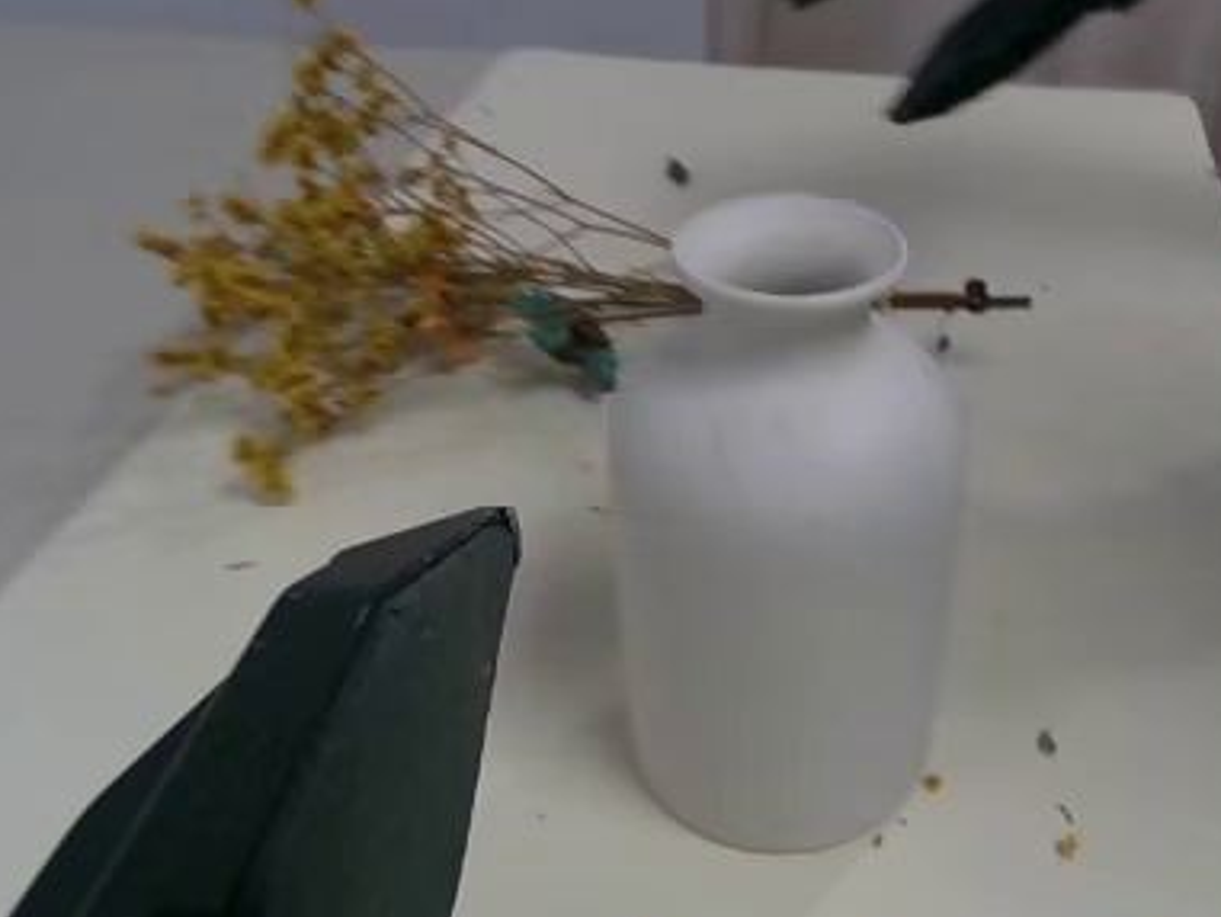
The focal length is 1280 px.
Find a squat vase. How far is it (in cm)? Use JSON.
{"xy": [780, 540], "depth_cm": 23.9}
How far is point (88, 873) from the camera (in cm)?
6.1
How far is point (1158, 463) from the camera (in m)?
0.419
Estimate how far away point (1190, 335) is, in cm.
48.8
